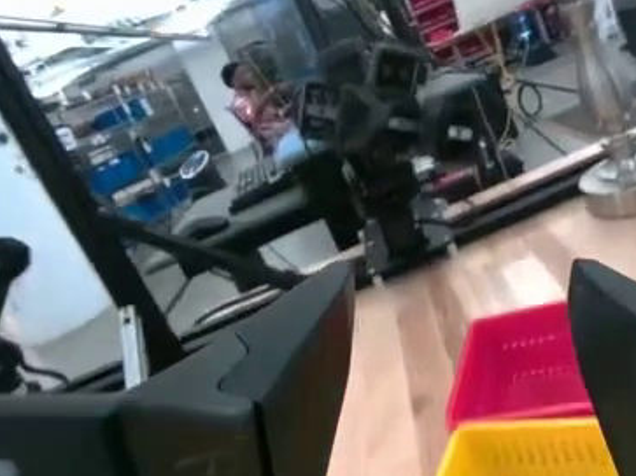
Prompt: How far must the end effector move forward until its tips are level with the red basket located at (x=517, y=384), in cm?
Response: 27.1 cm.

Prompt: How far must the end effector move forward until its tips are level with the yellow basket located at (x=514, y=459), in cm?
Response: 15.8 cm.

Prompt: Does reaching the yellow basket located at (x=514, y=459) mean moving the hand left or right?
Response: Right.

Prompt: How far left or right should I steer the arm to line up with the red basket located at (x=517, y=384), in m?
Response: Right 0.080 m.

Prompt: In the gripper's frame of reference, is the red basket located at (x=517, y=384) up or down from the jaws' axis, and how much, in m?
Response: Down 0.247 m.

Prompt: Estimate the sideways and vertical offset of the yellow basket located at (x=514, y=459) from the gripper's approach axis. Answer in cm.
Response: Right 5.4 cm, down 20.8 cm.

